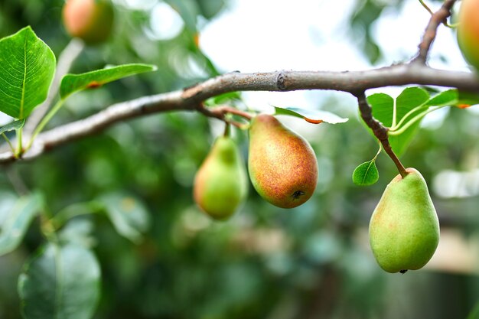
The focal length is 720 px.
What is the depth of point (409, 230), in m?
0.540
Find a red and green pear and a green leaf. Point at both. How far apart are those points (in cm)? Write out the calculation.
Red and green pear: at (281, 163), depth: about 57.7 cm
Green leaf: at (99, 77), depth: about 63.3 cm
Gap across the image: about 17.3 cm
Depth gap = 63.3 - 57.7 = 5.6 cm
Total distance = sqrt(gap across the image^2 + depth gap^2) = sqrt(17.3^2 + 5.6^2) = 18.2 cm
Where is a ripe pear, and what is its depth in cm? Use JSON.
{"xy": [404, 225], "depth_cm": 54.4}
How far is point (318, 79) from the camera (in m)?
0.496
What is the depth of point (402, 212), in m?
0.550
